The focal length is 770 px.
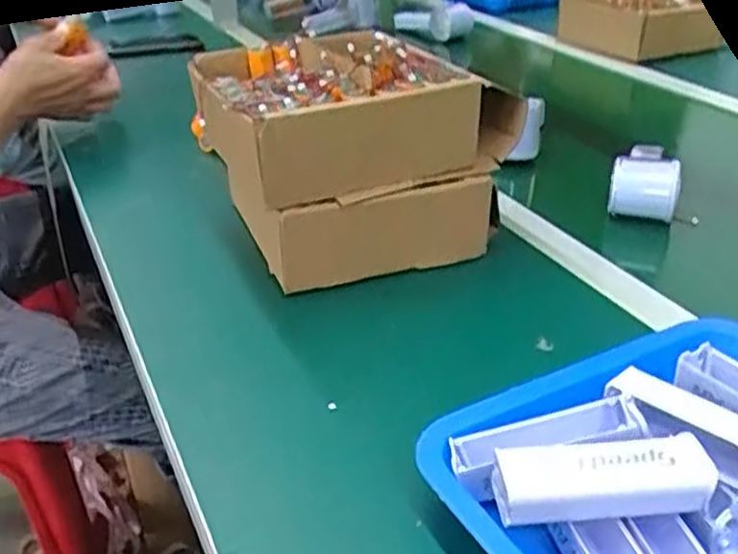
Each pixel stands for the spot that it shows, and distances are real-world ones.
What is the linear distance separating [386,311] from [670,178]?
30.4 cm

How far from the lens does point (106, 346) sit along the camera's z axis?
0.904m

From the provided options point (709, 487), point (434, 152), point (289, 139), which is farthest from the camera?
point (434, 152)

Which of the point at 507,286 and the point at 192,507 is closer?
the point at 507,286

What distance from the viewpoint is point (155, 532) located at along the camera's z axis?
1.302 metres

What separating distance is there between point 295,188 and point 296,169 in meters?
0.020

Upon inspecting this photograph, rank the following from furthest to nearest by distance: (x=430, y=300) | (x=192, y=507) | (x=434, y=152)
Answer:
1. (x=192, y=507)
2. (x=430, y=300)
3. (x=434, y=152)

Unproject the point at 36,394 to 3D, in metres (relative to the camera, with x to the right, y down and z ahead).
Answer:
(-0.393, 0.139, 0.912)

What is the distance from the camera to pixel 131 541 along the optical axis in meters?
1.287

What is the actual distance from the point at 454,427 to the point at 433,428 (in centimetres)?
1.2

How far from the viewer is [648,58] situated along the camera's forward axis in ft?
4.275

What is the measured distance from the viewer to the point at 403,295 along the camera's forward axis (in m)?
0.688

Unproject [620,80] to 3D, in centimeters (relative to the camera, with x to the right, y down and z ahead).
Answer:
(42.7, -33.4, 131.0)

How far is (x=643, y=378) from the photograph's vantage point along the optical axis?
438mm

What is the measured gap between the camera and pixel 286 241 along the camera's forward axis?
594 mm

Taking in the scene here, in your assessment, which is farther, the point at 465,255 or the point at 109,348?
the point at 109,348

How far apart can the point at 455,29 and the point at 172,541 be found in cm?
106.4

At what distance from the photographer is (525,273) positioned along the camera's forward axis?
0.707 meters

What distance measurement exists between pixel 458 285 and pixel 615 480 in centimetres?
34.6

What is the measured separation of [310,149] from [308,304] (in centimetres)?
15.2

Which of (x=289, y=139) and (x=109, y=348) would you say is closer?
(x=289, y=139)

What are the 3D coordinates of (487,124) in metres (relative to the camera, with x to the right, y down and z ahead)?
(0.100, -0.128, 0.649)

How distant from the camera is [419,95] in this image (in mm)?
595
